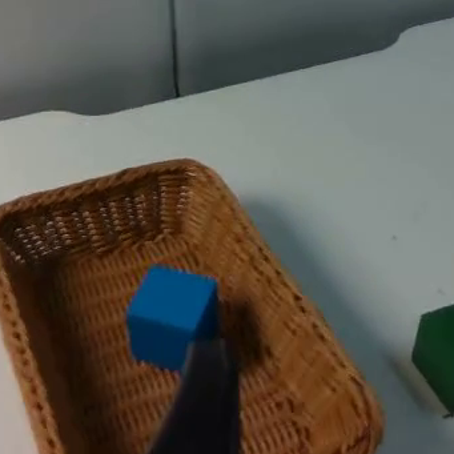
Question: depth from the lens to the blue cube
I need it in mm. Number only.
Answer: 558

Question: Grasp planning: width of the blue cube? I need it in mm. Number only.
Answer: 68

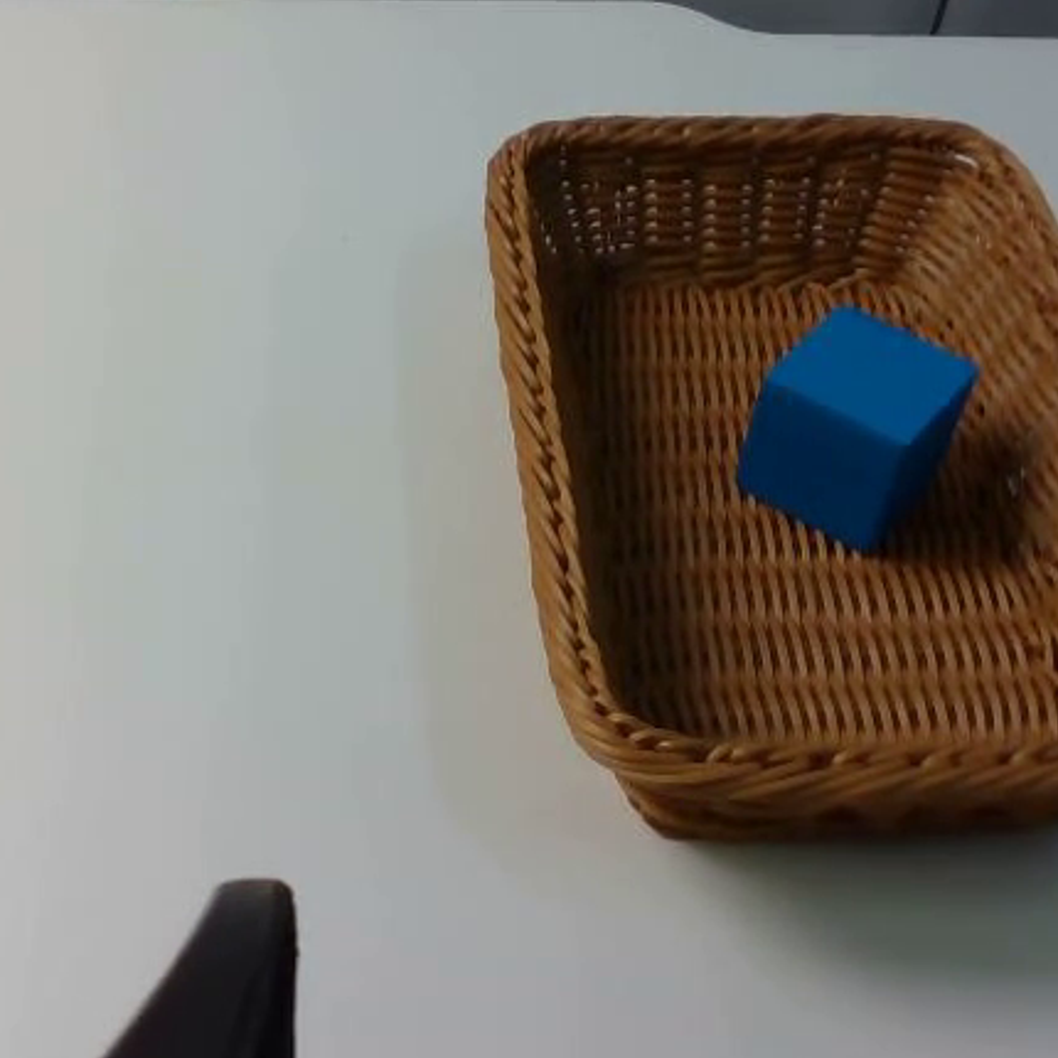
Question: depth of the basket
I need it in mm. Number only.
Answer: 478

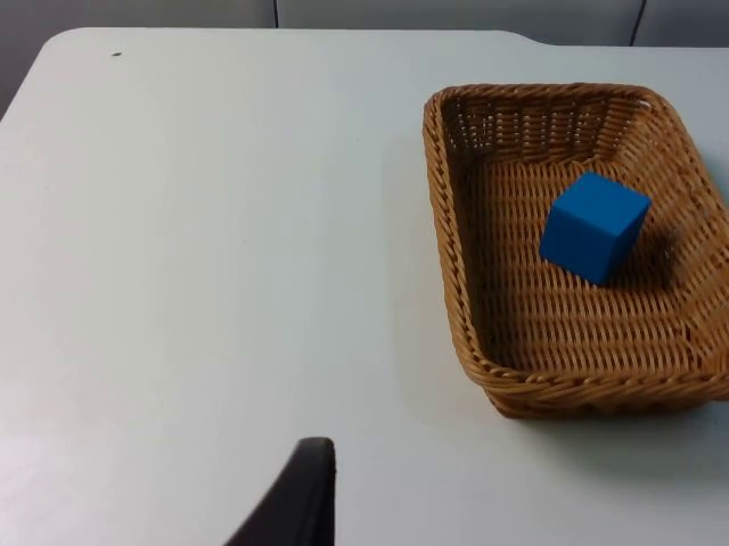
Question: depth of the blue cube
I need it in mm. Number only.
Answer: 480

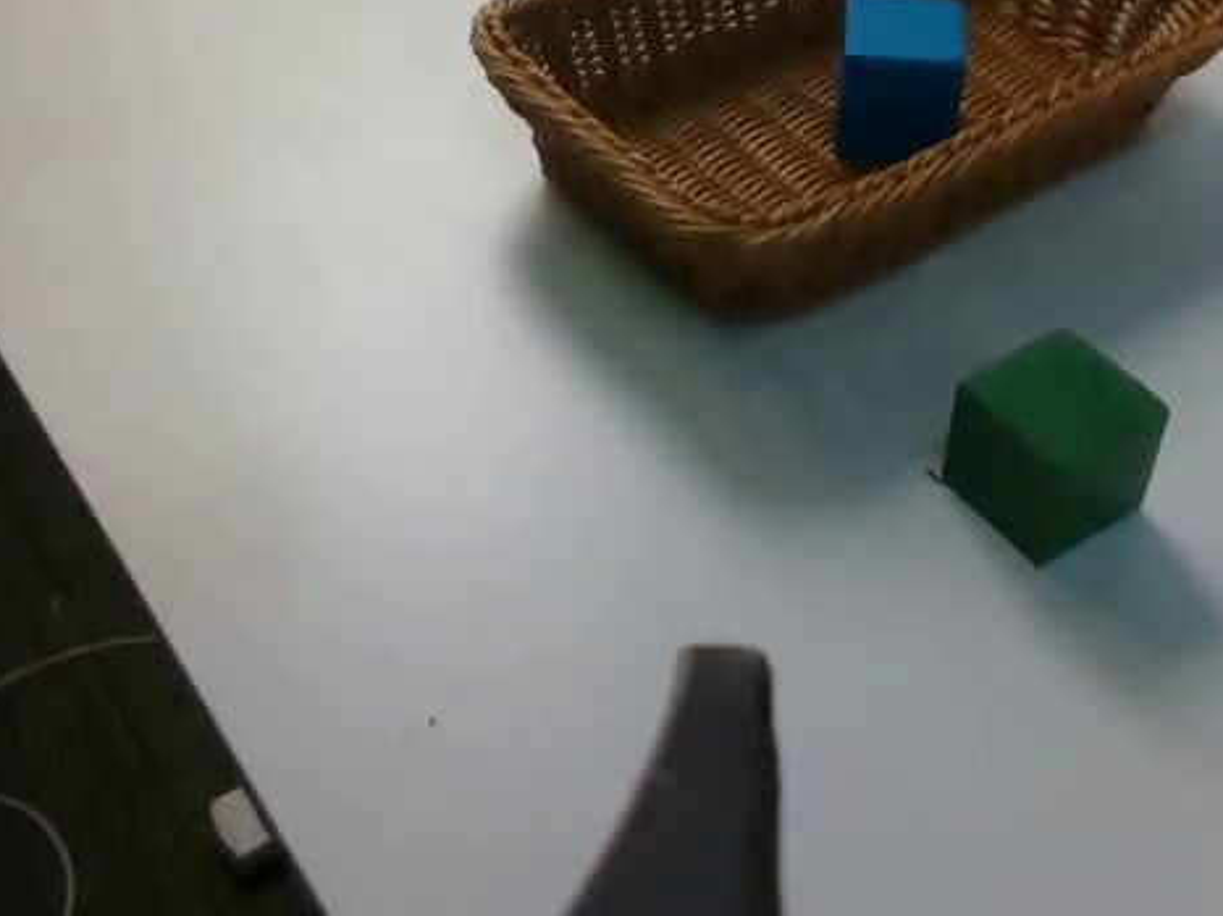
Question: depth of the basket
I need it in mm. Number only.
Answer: 726

